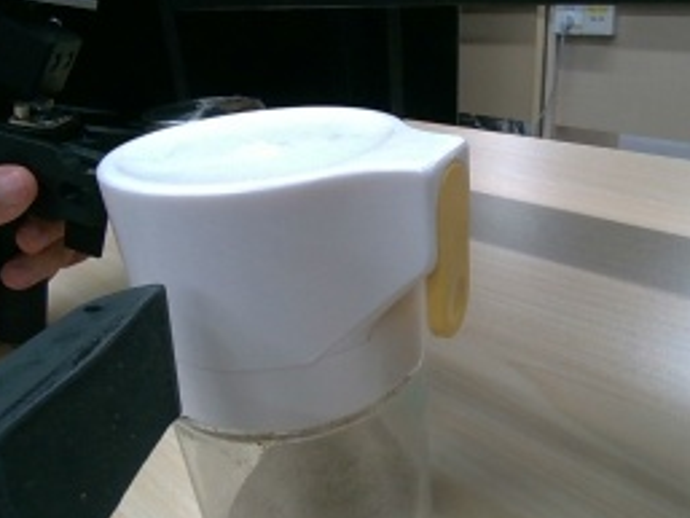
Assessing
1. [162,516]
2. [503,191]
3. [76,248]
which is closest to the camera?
[162,516]

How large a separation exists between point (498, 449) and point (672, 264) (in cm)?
19.4

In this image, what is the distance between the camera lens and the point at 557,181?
0.48 m

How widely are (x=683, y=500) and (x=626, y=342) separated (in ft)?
0.32

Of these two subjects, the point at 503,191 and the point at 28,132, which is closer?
the point at 28,132

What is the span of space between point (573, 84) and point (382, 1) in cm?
166.4

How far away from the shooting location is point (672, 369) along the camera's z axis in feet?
0.81

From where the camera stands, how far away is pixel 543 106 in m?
1.81

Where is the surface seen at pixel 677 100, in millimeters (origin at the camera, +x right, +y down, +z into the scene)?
(919, -438, 1525)

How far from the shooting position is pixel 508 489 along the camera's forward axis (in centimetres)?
20.1

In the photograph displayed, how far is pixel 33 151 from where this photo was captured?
0.28m

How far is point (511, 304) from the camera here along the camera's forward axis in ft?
1.02

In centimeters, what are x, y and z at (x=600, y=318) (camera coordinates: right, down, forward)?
(13.2, 3.1, 29.0)

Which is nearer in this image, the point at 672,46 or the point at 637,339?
the point at 637,339

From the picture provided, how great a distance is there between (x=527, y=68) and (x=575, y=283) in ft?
5.45

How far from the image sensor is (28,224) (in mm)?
301

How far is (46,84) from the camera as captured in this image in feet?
1.01

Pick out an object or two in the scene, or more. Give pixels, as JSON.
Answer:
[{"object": "white-capped shaker", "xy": [296, 331]}]
